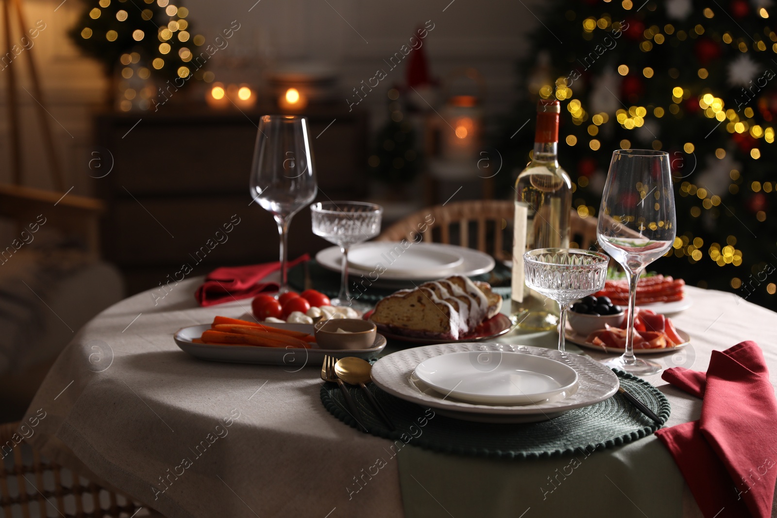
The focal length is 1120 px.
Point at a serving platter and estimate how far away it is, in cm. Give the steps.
Location: (270, 353)
Endpoints: (177, 343), (379, 354)
Apparent size = √((379 − 177)² + (354 − 343)²) = 202 px
Physical size ≈ 24.0 cm
Depth = focal length × physical size / apparent size = 1120 × 24.0 / 202 = 133.1 cm
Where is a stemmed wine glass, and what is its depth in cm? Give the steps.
Location: (637, 228)
Endpoints: (631, 373), (640, 149)
Apparent size = √((640 − 631)² + (373 − 149)²) = 224 px
Physical size ≈ 26.5 cm
Depth = focal length × physical size / apparent size = 1120 × 26.5 / 224 = 132.5 cm
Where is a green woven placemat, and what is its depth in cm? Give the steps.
Location: (510, 436)
Endpoints: (328, 410), (664, 422)
Apparent size = √((664 − 328)² + (422 − 410)²) = 336 px
Physical size ≈ 35.0 cm
Depth = focal length × physical size / apparent size = 1120 × 35.0 / 336 = 116.7 cm
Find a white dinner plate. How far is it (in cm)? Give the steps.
Location: (545, 409)
Endpoints: (372, 376), (617, 391)
Apparent size = √((617 − 372)² + (391 − 376)²) = 245 px
Physical size ≈ 26.1 cm
Depth = focal length × physical size / apparent size = 1120 × 26.1 / 245 = 119.3 cm
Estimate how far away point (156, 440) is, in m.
1.22
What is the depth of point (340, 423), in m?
1.18
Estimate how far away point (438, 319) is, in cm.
139.4
